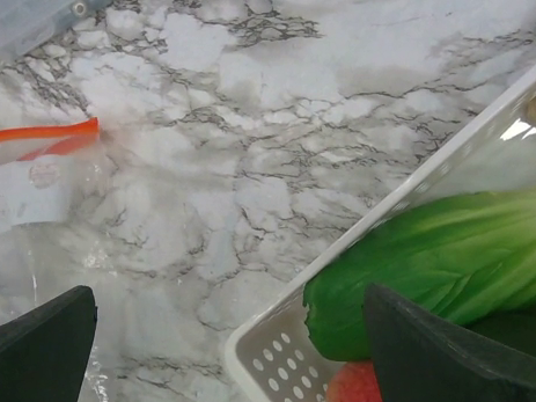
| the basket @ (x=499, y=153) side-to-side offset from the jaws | right: 6.3 inches |
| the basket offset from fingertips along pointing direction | 5.1 inches |
